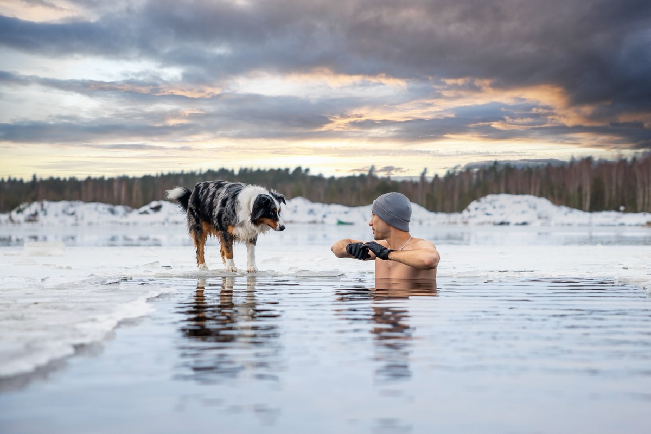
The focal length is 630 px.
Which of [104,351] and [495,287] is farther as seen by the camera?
[495,287]

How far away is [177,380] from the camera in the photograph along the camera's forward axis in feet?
10.8

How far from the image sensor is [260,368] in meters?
3.57

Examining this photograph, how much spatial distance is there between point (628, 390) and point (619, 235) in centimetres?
3188

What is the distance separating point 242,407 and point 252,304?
12.3 feet

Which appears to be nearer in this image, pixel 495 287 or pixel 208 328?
pixel 208 328

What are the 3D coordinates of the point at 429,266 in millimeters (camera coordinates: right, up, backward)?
(1256, -600, -7676)

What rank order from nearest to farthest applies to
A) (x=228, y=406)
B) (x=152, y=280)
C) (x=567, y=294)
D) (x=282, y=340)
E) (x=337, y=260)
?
(x=228, y=406) < (x=282, y=340) < (x=567, y=294) < (x=152, y=280) < (x=337, y=260)

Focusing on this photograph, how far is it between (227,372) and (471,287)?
553 centimetres

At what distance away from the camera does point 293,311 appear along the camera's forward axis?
597 cm

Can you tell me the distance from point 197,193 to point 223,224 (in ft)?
5.10

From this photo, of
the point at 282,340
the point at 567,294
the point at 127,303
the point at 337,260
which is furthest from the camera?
the point at 337,260

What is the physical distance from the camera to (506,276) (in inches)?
389

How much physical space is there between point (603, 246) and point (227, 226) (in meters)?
13.7

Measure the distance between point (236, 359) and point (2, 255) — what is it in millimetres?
14000

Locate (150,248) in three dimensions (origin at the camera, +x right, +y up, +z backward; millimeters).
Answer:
(-5178, -936, -18734)

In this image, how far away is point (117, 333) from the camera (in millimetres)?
4641

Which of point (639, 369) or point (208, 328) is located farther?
point (208, 328)

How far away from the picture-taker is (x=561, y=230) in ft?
145

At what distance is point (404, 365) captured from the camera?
364 centimetres

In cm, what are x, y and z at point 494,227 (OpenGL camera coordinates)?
(1702, -101, -6394)

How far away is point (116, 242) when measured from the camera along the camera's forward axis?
23969 millimetres

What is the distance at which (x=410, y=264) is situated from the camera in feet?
25.3
